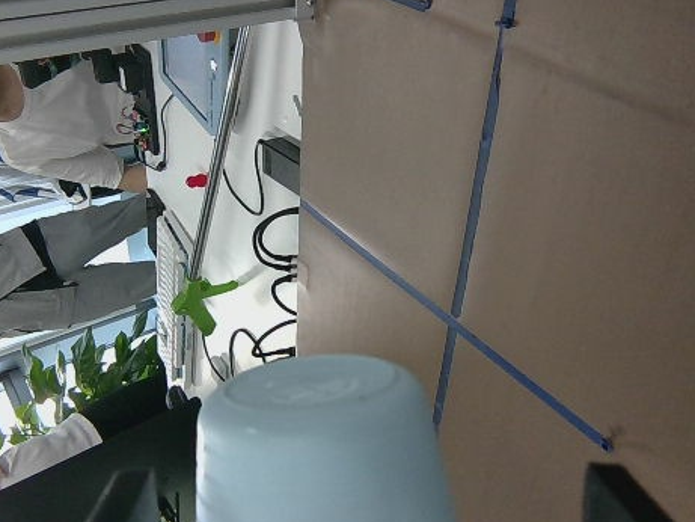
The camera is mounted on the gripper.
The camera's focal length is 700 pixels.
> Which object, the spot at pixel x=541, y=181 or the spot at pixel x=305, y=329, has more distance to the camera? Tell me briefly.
The spot at pixel x=305, y=329.
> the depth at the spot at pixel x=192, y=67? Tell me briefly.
The camera is 98.6 cm from the spot at pixel x=192, y=67.
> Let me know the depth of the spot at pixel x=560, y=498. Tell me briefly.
56.2 cm or so.
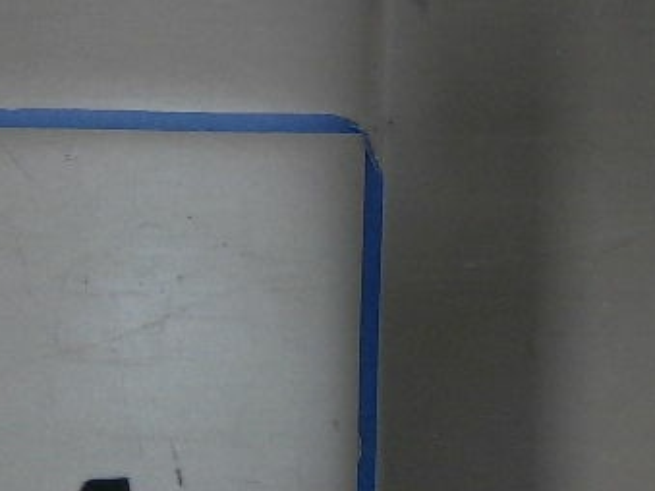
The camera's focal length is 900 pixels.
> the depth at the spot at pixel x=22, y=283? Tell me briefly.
The camera is 48.2 cm from the spot at pixel x=22, y=283.
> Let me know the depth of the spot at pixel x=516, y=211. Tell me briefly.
47.1 cm or so.
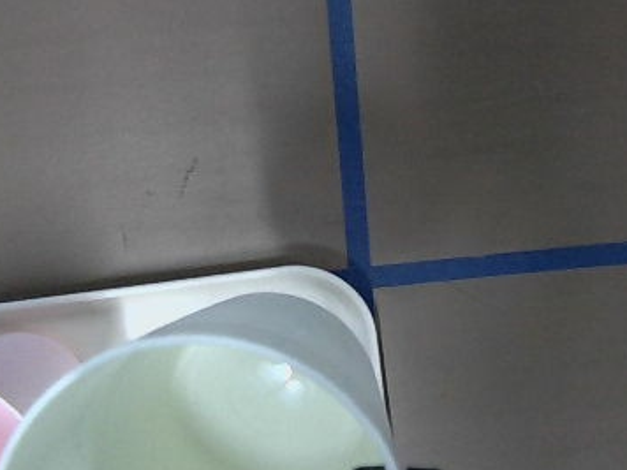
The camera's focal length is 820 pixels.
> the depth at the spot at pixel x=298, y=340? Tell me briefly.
The camera is 17.8 cm from the spot at pixel x=298, y=340.
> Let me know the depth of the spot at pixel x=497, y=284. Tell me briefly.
35.3 cm or so.
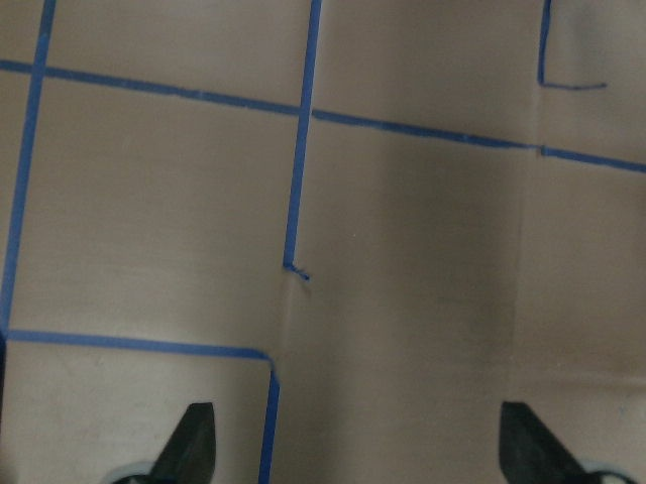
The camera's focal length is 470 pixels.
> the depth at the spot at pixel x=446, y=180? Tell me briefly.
The camera is 47.6 cm from the spot at pixel x=446, y=180.
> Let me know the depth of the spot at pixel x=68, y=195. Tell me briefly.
41.7 cm or so.
